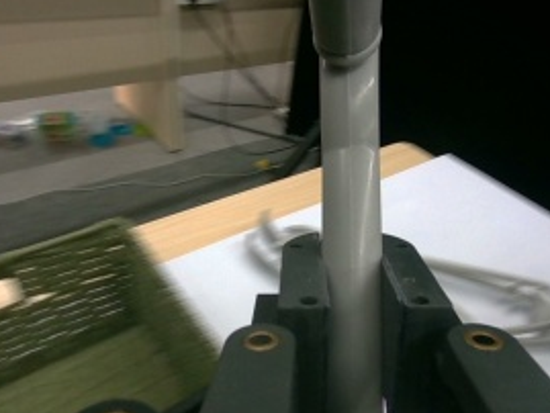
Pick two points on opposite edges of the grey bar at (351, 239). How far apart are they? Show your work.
Real size ≈ 1.3 cm
Edge pixels: (321, 239), (380, 239)
Size in pixels = 380 - 321 = 59 px
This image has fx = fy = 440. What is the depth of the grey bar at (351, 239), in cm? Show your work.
Depth = focal length * real size / size in pixels = 440 * 1.3 / 59 = 9.7 cm
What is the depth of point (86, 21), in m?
1.401
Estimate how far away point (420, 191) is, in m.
0.689
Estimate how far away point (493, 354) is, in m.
0.067
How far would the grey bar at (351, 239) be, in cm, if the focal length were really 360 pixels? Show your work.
Depth = focal length * real size / size in pixels = 360 * 1.3 / 59 = 7.9 cm
